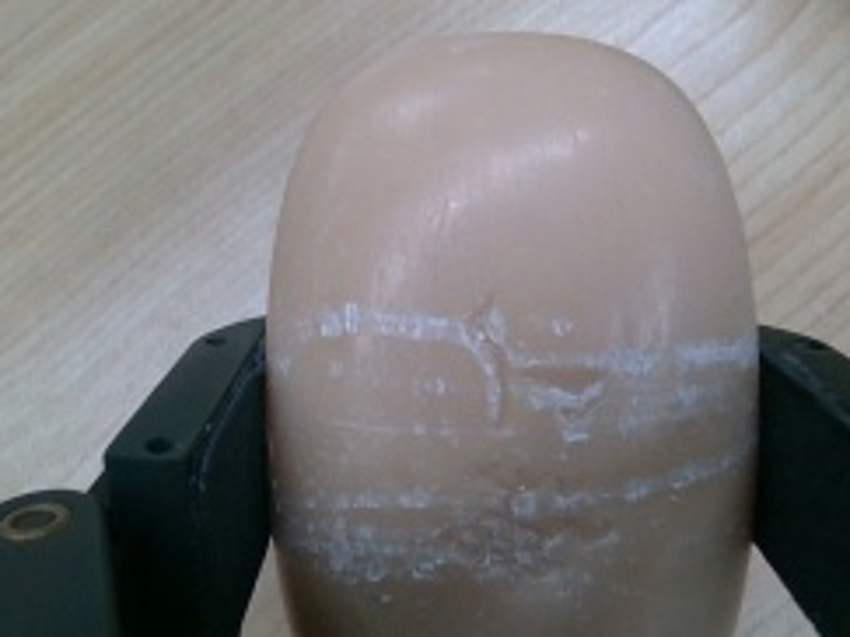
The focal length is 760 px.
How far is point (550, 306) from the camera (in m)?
0.07
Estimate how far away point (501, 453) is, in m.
0.07
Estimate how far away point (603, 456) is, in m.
0.07
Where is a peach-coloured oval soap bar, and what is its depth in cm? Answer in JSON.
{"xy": [512, 320], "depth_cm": 7.3}
